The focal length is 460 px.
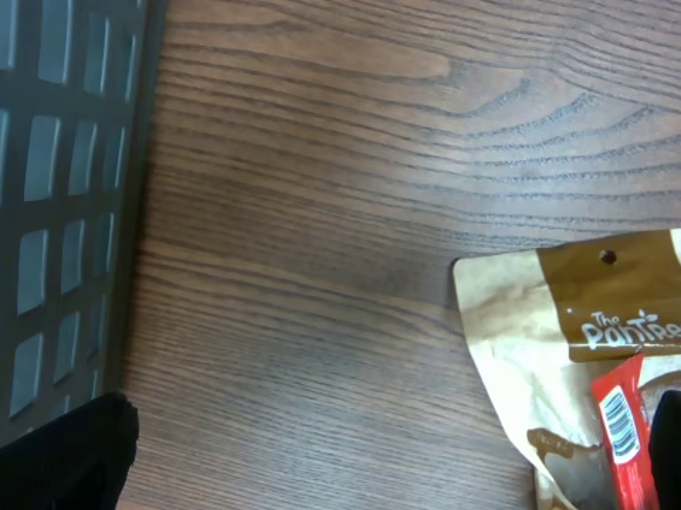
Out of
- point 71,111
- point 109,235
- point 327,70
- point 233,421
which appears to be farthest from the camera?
point 233,421

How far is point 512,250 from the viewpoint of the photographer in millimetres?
237

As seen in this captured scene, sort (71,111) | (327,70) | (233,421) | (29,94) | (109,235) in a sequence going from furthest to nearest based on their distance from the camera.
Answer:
(233,421)
(327,70)
(109,235)
(71,111)
(29,94)

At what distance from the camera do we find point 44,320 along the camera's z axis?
6.84 inches

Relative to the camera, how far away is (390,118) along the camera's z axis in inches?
9.20

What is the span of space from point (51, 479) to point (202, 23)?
225 mm

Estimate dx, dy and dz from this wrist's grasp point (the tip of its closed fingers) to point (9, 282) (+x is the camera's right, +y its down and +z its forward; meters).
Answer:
(-0.109, -0.026, 0.055)

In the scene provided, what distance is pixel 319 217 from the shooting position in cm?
24.6

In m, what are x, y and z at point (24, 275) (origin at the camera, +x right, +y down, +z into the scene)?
(-0.101, 0.007, 0.156)

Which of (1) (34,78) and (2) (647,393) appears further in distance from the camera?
(2) (647,393)

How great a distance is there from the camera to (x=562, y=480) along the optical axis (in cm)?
23.1

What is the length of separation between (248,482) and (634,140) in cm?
28.6

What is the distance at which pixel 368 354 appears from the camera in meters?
0.255

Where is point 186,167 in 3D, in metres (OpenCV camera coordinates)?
(-0.080, -0.046, 0.250)

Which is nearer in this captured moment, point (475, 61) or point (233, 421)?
point (475, 61)

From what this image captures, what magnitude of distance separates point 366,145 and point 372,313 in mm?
90

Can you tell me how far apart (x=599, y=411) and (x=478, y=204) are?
0.385 ft

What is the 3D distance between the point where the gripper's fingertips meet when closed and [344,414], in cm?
17.7

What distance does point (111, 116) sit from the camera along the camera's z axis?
0.193 metres

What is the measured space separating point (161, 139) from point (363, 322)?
144 millimetres

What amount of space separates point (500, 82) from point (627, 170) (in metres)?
0.080

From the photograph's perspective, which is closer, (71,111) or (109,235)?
(71,111)

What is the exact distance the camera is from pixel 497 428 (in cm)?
25.3

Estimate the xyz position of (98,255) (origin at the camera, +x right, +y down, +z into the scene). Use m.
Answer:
(-0.102, 0.000, 0.205)

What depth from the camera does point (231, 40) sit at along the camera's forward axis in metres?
0.237

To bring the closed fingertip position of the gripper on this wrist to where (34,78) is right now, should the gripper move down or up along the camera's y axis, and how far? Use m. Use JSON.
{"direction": "up", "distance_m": 0.086}

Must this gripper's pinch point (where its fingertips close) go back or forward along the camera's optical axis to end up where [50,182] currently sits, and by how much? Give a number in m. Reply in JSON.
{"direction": "forward", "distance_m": 0.065}
